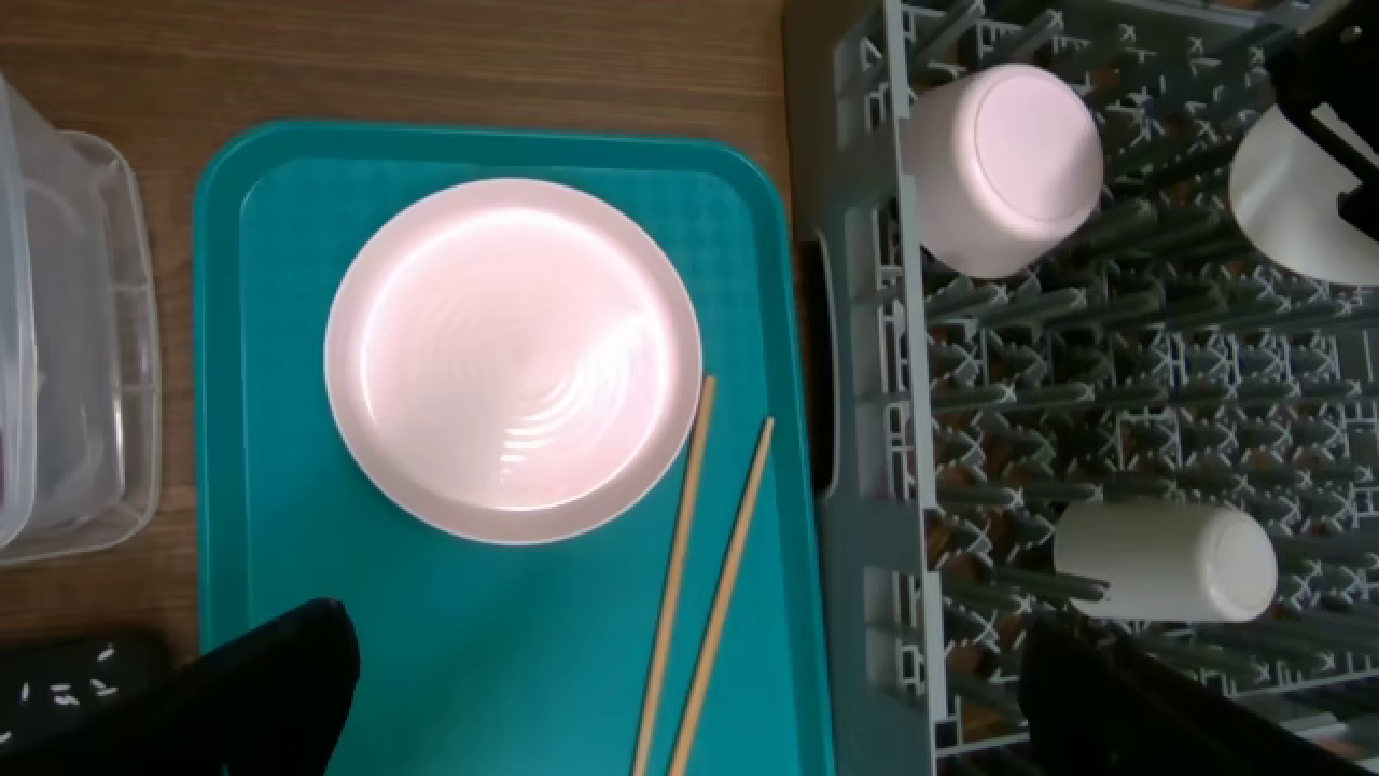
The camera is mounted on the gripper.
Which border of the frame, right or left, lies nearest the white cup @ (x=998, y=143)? right
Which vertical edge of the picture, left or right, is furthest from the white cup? left
